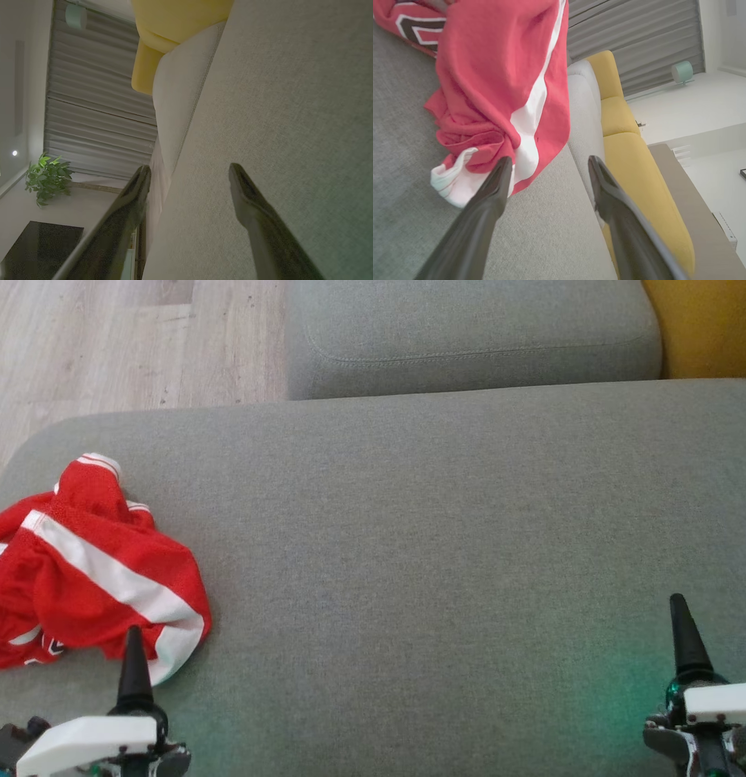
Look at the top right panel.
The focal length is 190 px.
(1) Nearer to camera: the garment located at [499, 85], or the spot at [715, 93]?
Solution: The garment located at [499, 85]
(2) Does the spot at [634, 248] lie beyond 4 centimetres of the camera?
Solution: Yes
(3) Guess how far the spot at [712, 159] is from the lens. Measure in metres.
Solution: 1.771 metres
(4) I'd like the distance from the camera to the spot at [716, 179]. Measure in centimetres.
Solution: 156.5 centimetres
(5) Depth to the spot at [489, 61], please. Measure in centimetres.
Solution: 11.8 centimetres
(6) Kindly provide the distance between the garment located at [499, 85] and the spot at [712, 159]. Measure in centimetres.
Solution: 220.4 centimetres
